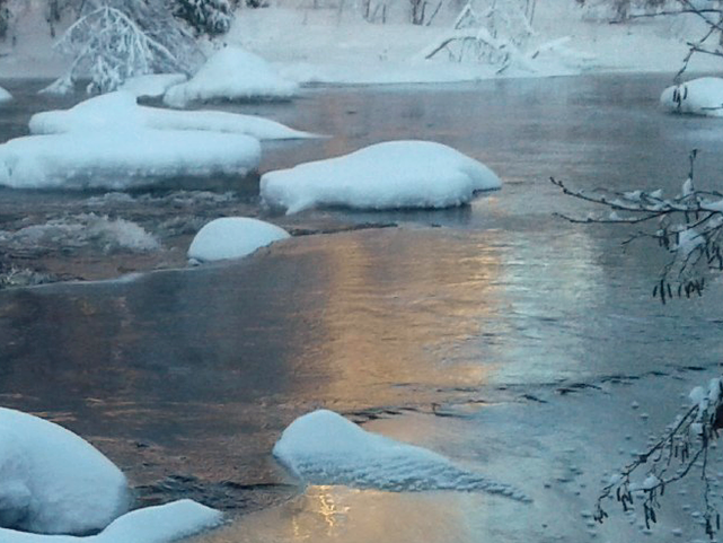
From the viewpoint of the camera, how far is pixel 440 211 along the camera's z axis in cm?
1390

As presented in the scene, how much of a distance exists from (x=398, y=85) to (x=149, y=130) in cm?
1399

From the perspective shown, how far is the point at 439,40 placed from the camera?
3383 centimetres

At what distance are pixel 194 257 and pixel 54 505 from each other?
5746mm

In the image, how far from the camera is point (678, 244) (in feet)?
12.5

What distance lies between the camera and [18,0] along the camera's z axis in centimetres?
3220

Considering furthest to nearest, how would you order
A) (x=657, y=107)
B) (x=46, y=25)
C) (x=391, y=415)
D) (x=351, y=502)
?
1. (x=46, y=25)
2. (x=657, y=107)
3. (x=391, y=415)
4. (x=351, y=502)

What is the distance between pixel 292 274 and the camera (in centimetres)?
1087

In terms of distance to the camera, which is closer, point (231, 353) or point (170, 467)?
point (170, 467)

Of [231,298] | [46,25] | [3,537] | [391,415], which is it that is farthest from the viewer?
[46,25]

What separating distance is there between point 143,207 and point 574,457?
8.13m

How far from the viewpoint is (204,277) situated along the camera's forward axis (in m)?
10.9

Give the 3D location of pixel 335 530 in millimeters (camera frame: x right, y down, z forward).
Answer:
(-113, 1118, 5880)

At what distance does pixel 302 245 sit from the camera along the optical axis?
12081 millimetres

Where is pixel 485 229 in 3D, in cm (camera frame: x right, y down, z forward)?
(118, -40, 1290)

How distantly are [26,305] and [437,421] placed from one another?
3927mm

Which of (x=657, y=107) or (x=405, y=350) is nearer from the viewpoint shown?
(x=405, y=350)

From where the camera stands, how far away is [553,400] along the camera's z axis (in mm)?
7764

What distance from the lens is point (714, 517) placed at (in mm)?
6016

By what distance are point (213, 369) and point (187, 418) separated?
3.12 feet

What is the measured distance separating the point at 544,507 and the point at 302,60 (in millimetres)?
28823

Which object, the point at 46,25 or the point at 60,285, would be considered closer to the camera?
the point at 60,285

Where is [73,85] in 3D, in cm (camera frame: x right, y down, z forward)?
(-567, -367, 2630)
